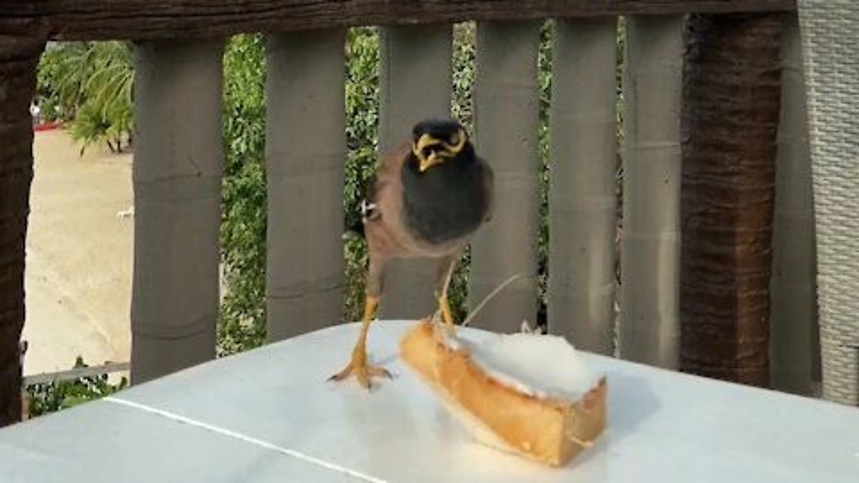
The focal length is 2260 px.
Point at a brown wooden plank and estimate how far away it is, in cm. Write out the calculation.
Location: (727, 194)
Endpoints: (723, 376), (734, 15)
Apparent size = sqrt((734 - 723)^2 + (376 - 15)^2) = 361 px
Physical size ≈ 58.4 cm
Distance = focal length * physical size / apparent size = 2260 * 58.4 / 361 = 365.6 cm
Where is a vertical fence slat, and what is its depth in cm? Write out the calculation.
Location: (795, 237)
Endpoints: (791, 15), (795, 390)
Apparent size = sqrt((795 - 791)^2 + (390 - 15)^2) = 375 px
Physical size ≈ 63.7 cm
Distance = focal length * physical size / apparent size = 2260 * 63.7 / 375 = 383.9 cm
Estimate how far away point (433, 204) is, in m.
1.838
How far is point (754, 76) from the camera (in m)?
3.610
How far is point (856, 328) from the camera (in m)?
2.826
